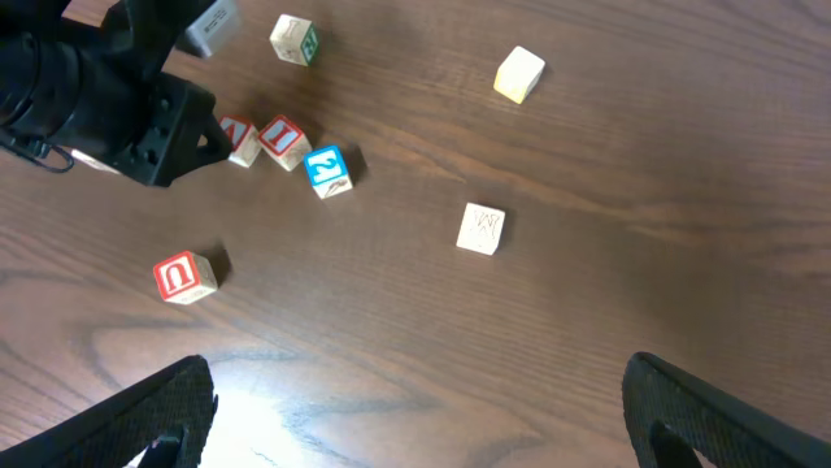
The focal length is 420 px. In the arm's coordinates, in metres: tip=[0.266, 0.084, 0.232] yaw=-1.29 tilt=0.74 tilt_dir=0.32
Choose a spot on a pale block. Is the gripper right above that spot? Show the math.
Pale block: pixel (481, 233)
Spot straight below the gripper: (422, 372)
Offset right in the image: about 0.044 m
Offset up in the image: about 0.103 m
Image right, in the arm's axes = (cos(yaw), sin(yaw)) = (cos(-1.29), sin(-1.29)) = (0.277, -0.961)
Image up, in the arm's axes = (-sin(yaw), cos(yaw)) = (0.961, 0.277)
Move = offset right * image right + offset up * image up = 0.044 * (0.277, -0.961) + 0.103 * (0.961, 0.277) = (0.111, -0.014) m
Target = tip + move = (0.266, 0.084) + (0.111, -0.014) = (0.377, 0.070) m
Length of the move = sqrt(0.111^2 + (-0.014)^2) = 0.112 m
Lined up (within 0.02 m)? 0.112 >= 0.02, so no
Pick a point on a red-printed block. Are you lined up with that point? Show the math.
Red-printed block: pixel (186, 280)
Spot straight below the gripper: (422, 372)
Offset right in the image: about -0.180 m
Offset up in the image: about 0.064 m
Image right, in the arm's axes = (cos(yaw), sin(yaw)) = (cos(-1.29), sin(-1.29)) = (0.277, -0.961)
Image up, in the arm's axes = (-sin(yaw), cos(yaw)) = (0.961, 0.277)
Move = offset right * image right + offset up * image up = -0.180 * (0.277, -0.961) + 0.064 * (0.961, 0.277) = (0.012, 0.191) m
Target = tip + move = (0.266, 0.084) + (0.012, 0.191) = (0.278, 0.275) m
Length of the move = sqrt(0.012^2 + 0.191^2) = 0.191 m
Lined up (within 0.02 m)? 0.191 >= 0.02, so no
